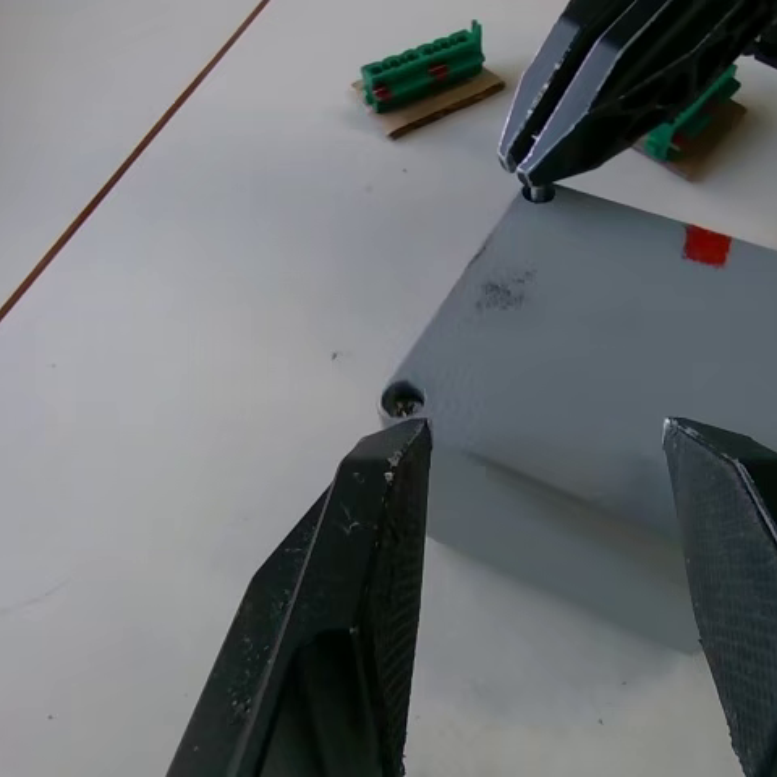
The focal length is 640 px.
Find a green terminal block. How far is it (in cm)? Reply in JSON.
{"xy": [423, 72], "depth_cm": 22.5}
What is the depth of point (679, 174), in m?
0.220
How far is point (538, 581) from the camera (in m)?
0.152
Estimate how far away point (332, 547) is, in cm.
6.4
